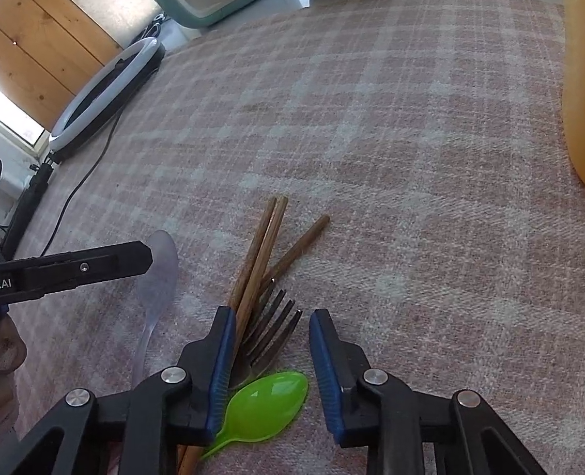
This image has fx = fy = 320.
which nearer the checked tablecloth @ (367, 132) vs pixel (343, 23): the checked tablecloth @ (367, 132)
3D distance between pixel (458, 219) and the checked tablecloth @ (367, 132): 71 millimetres
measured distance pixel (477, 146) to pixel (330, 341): 115 millimetres
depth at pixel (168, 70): 350 millimetres
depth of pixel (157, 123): 284 millimetres
